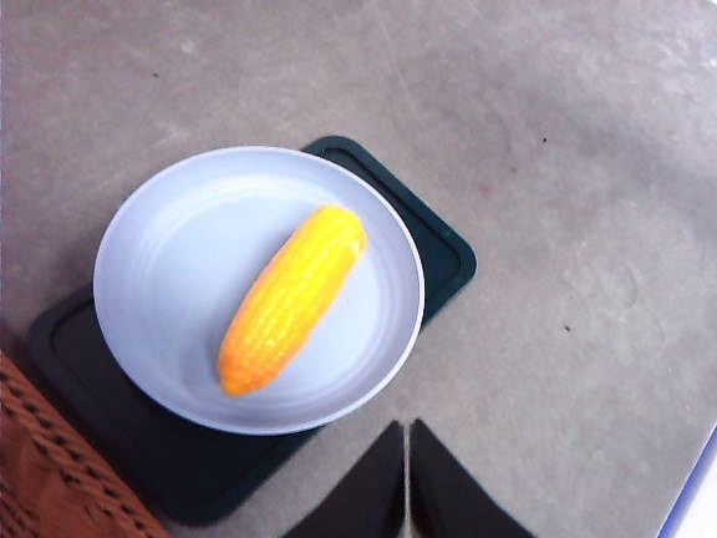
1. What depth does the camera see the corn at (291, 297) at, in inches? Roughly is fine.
~13 in.
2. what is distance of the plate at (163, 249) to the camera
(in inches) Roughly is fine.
~15 in.
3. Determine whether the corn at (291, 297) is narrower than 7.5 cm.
Yes.
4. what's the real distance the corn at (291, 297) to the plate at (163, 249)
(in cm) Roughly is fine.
~10 cm.
